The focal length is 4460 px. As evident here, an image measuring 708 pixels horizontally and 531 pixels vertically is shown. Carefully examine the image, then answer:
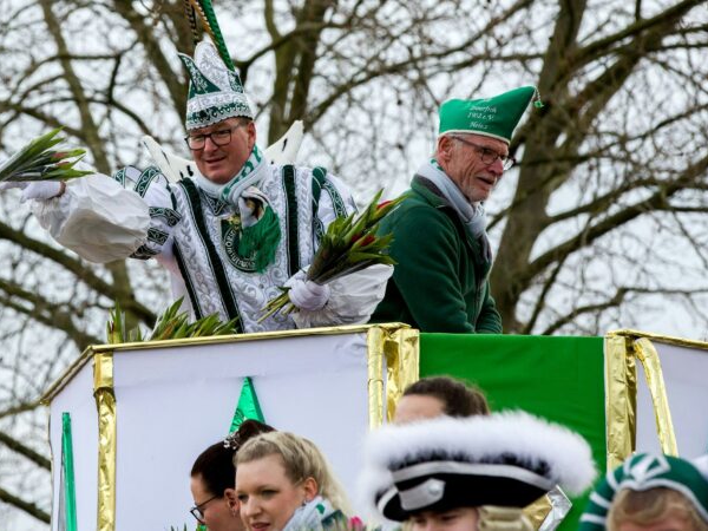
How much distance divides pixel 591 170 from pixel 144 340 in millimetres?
12105

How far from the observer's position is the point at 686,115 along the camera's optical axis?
81.9 feet

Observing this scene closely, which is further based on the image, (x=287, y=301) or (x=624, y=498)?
(x=287, y=301)

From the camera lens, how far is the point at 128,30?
87.4 ft

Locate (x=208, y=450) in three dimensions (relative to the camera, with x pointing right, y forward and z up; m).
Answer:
(-0.44, 13.36, -0.55)

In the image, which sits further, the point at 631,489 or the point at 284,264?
the point at 284,264

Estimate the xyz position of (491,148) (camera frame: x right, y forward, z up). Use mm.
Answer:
(466, 15114, 398)

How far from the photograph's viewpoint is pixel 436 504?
380 inches

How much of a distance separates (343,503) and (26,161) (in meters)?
2.15

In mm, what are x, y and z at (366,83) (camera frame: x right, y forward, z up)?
(72, 26080, 1066)

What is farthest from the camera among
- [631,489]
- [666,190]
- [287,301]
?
[666,190]

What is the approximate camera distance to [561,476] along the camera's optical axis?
968 centimetres

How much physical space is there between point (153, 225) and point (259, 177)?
577mm

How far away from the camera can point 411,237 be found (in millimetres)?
14643

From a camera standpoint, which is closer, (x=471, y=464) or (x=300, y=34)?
(x=471, y=464)

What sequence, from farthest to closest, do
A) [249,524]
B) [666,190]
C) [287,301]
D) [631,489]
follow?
1. [666,190]
2. [287,301]
3. [249,524]
4. [631,489]

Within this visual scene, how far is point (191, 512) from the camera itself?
13.3 metres

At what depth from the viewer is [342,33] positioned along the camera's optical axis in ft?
86.9

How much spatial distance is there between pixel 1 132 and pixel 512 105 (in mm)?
11061

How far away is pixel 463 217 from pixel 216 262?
0.85 m

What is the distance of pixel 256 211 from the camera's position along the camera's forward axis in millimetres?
15138

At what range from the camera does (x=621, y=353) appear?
43.5 ft

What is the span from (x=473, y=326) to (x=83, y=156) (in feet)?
6.03
